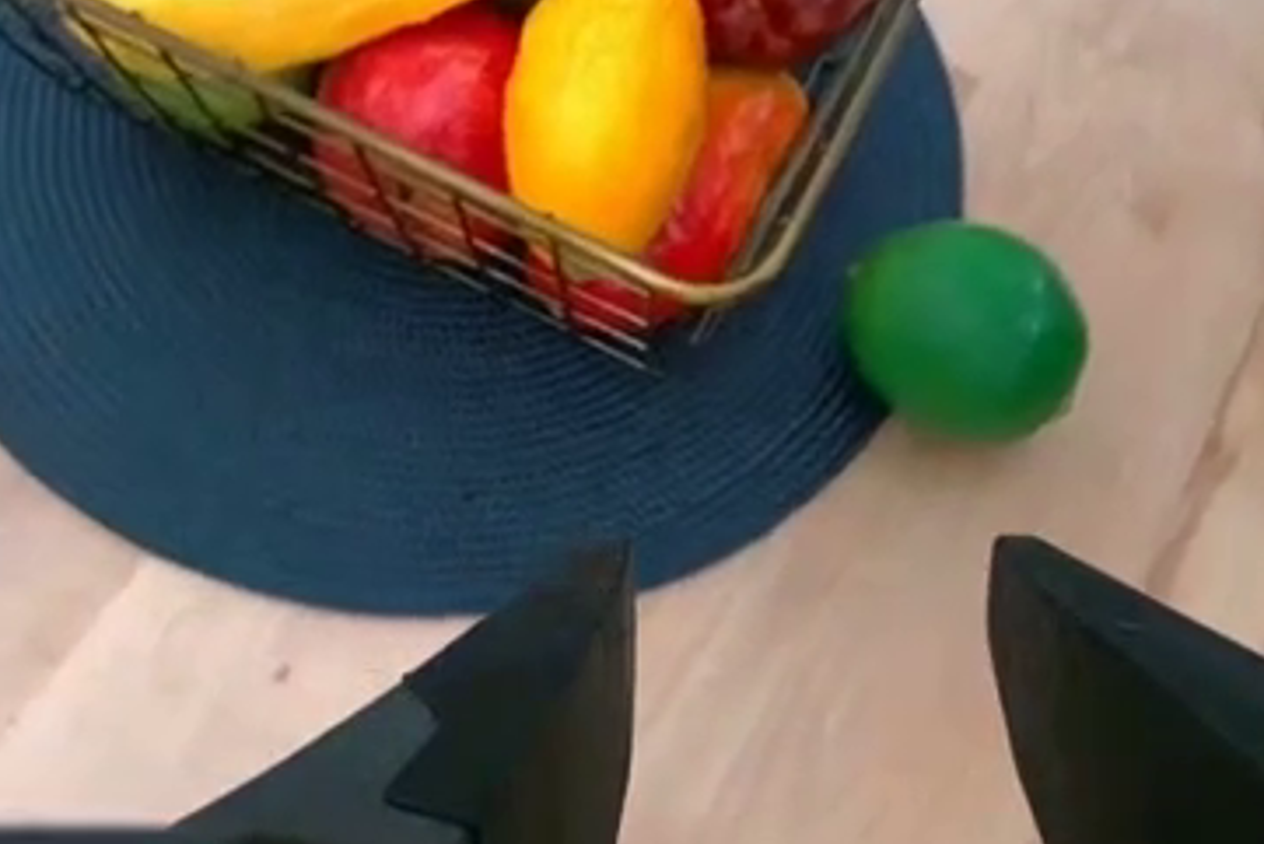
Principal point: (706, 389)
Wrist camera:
Roughly where is the green lime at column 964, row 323 relative to the camera, in cm? Use x right, y down, z forward for the axes and give x, y, z. (8.0, -2.0, 34.9)
